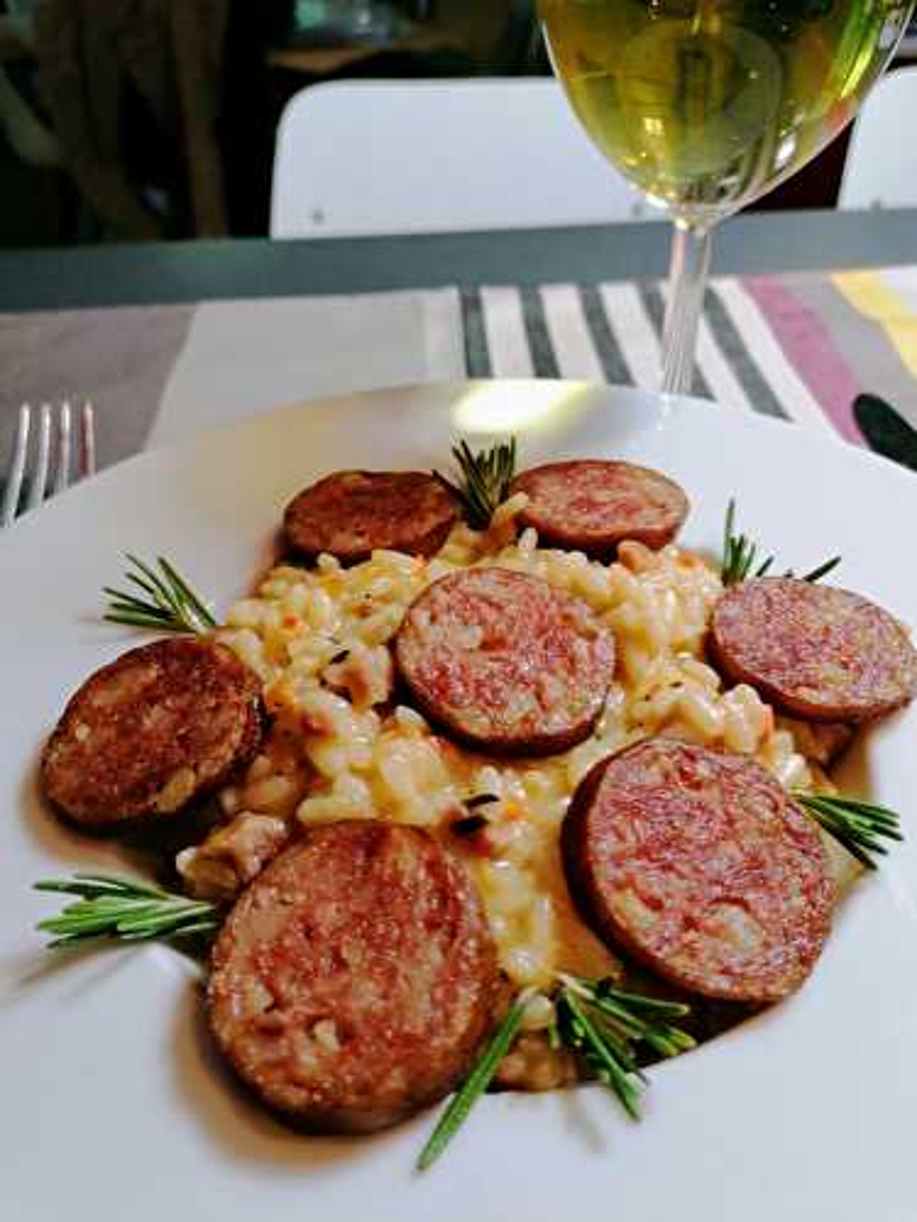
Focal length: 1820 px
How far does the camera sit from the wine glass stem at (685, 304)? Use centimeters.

54.2 centimetres

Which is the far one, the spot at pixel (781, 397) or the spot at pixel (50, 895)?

the spot at pixel (781, 397)

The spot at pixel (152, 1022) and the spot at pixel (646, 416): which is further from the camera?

the spot at pixel (646, 416)

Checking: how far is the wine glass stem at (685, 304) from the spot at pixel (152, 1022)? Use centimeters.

27.8 centimetres

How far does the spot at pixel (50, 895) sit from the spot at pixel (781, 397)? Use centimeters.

36.3 centimetres

